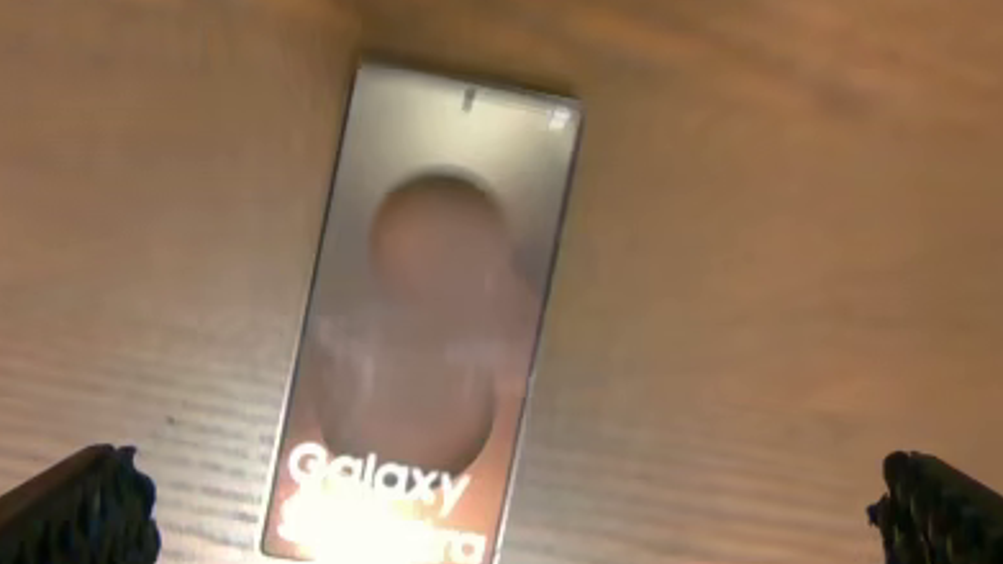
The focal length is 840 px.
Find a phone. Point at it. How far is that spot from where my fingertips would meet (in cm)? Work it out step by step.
Where the fingertips would meet: pixel (523, 498), depth ≈ 9.5 cm
Phone: pixel (391, 470), depth ≈ 26.8 cm
Forward = object depth − fingertip depth = 26.8 − 9.5 = 17.3 cm
Right of the fingertips ≈ -4.4 cm
Down from the fingertips ≈ 5.2 cm
Total distance = √(forward² + right² + down²) = √(17.3² + (-4.4)² + 5.2²) = 18.6 cm
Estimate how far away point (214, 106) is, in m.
0.266
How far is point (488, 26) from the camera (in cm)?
27.9
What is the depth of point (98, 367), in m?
0.262
